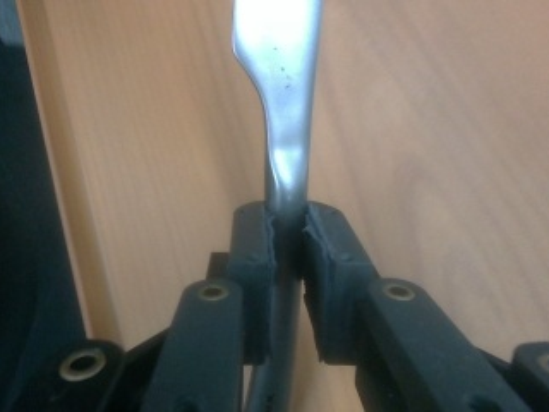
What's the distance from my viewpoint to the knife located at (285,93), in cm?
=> About 8 centimetres from the camera.
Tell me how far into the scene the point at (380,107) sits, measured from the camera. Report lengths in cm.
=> Looks like 16 centimetres.
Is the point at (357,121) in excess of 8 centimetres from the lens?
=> yes
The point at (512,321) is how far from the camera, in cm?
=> Around 14 centimetres.
